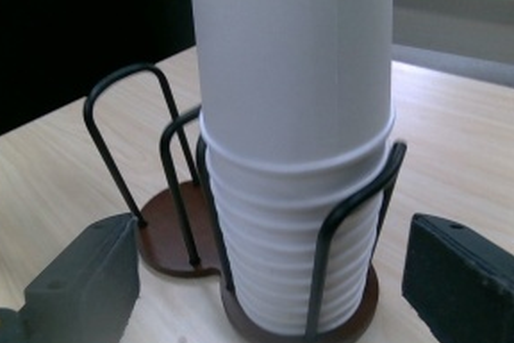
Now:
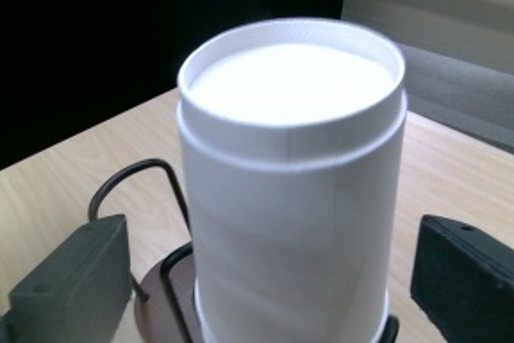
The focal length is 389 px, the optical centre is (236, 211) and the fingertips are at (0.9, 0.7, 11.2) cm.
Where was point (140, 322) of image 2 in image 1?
[140, 246]
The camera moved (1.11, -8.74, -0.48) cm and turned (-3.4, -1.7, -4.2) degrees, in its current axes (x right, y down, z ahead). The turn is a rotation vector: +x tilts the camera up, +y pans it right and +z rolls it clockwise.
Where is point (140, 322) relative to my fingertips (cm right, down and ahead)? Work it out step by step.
Same point in image 1: (140, 246)
Lens distortion: small
Without the rotation = (140, 246) rotated by (3.4, 1.7, 4.2) degrees = (151, 216)
Disparity in y = 216 - 322 = -106 px
Pixels from centre = 216 - 211 = 5 px
Depth = (focal length × move down - pixels from centre × move ahead) / disparity = (389 × (-8.74) - 5 × (-0.48)) / (-106) = (-3399.86 - (-2.4)) / (-106) = -3397.46 / (-106) = 32.1 cm
Right of the camera = (x - centre x) × depth / focal length = (140 - 236) × 32.1 / 389 = -7.9 cm
Down from the camera = (y - centre y) × depth / focal length = (322 - 211) × 32.1 / 389 = 9.2 cm
From the fingertips = (right, down, depth) - fingertips = (-7.9, 9.2, 32.1) - (0.9, 0.7, 11.2) = (-8.8, 8.5, 20.9) cm
If I closed now, would that point be between the fingertips? no
